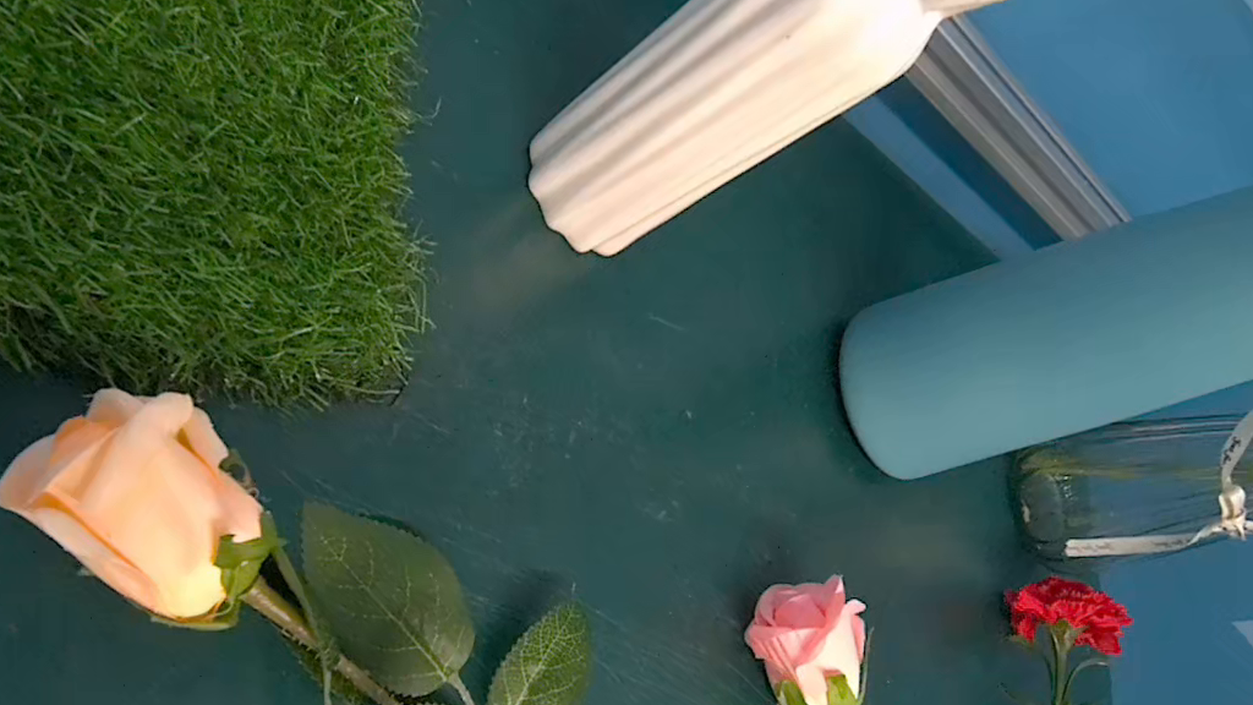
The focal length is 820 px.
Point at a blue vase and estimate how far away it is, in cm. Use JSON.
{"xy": [1120, 323], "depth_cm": 35.8}
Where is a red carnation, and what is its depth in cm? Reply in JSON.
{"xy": [1046, 604], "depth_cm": 52.2}
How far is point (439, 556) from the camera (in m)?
0.268
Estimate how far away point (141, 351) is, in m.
0.222
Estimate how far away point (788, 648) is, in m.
0.348
